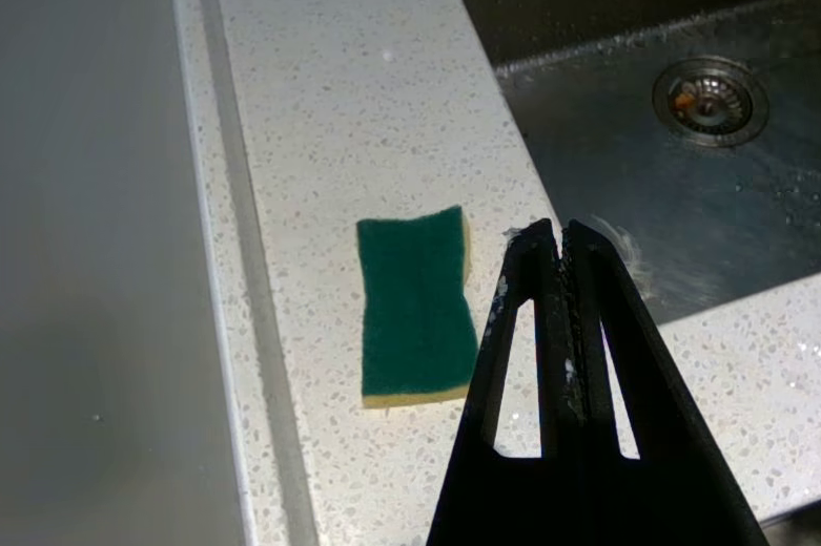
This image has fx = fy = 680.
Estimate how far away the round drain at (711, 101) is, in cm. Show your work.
True span ≈ 11.9 cm
Opposite edges: (653, 101), (766, 101)
Apparent span = 766 - 653 = 113 px
Depth = focal length * true span / apparent span = 680 * 11.9 / 113 = 71.6 cm
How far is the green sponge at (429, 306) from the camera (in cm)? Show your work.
True span ≈ 5.2 cm
Opposite edges: (365, 308), (467, 305)
Apparent span = sqrt((467 - 365)^2 + (308 - 305)^2) = 102 px
Depth = focal length * true span / apparent span = 680 * 5.2 / 102 = 34.7 cm
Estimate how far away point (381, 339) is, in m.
0.332
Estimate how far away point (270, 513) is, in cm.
25.9
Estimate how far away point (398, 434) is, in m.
0.317
